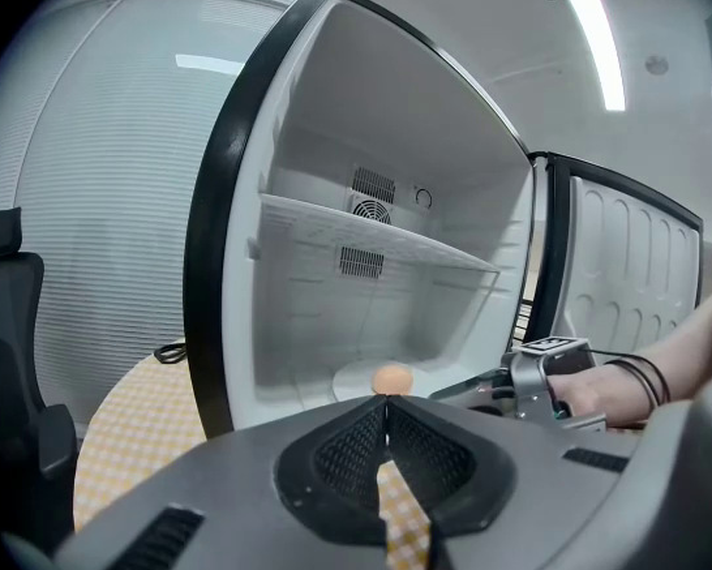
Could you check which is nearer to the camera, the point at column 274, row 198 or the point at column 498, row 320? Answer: The point at column 274, row 198.
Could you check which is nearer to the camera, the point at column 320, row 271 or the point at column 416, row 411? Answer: The point at column 416, row 411.
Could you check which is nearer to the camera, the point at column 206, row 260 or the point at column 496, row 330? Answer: The point at column 206, row 260.
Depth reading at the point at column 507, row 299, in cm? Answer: 26.9 centimetres.
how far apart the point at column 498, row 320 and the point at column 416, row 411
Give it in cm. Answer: 29.3 centimetres.
